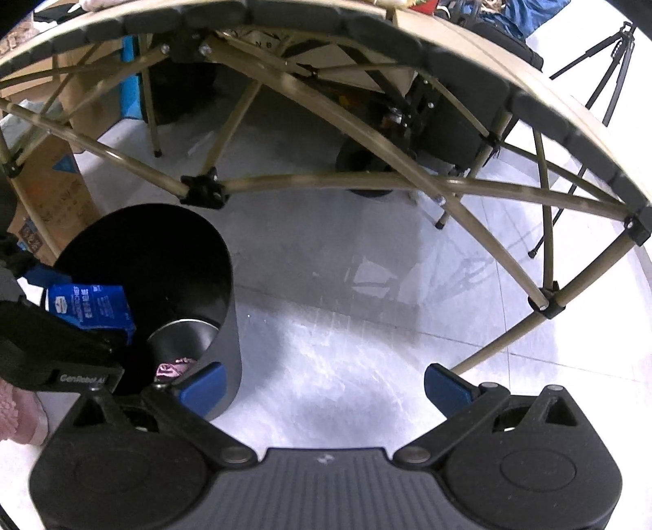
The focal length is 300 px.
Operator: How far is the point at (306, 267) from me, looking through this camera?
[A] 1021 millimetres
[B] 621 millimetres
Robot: B
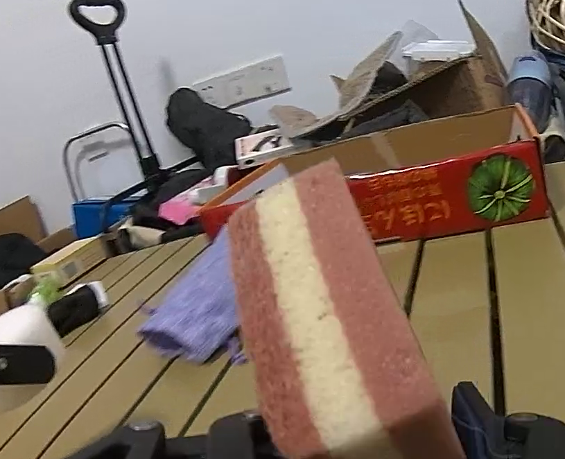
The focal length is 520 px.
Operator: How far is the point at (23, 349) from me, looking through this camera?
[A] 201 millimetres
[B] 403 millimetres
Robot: A
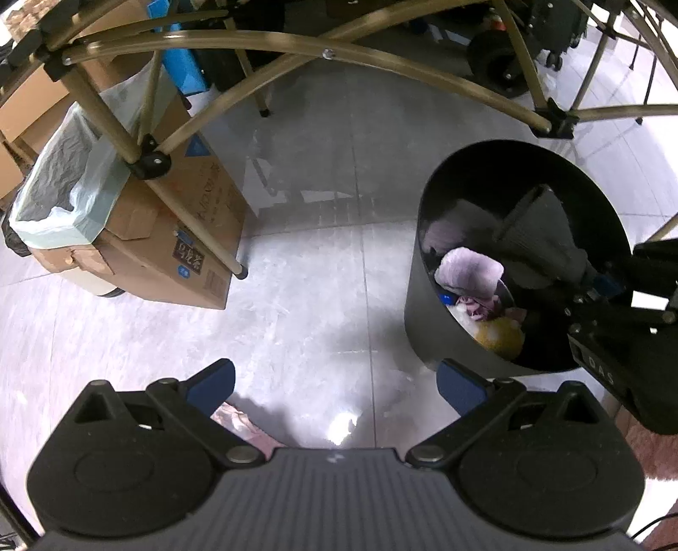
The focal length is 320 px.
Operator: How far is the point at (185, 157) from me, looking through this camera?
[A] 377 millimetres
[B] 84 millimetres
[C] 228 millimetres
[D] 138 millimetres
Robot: A
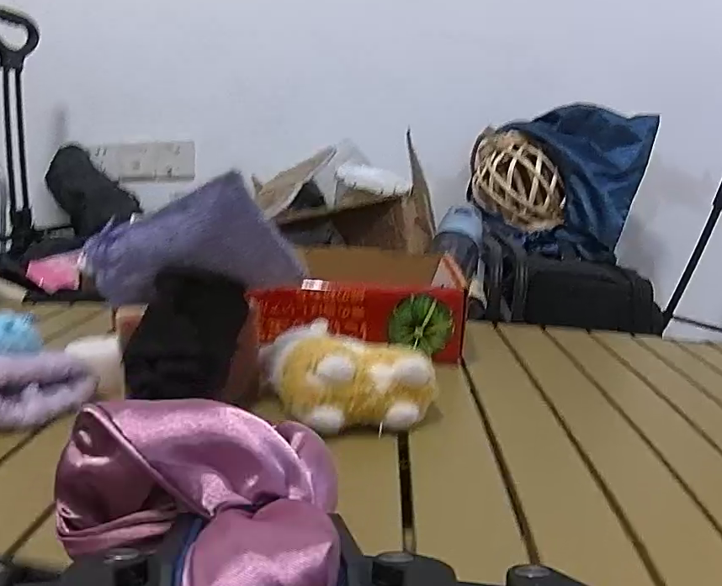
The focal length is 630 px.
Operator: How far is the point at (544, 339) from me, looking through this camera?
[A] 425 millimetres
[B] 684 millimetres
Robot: B
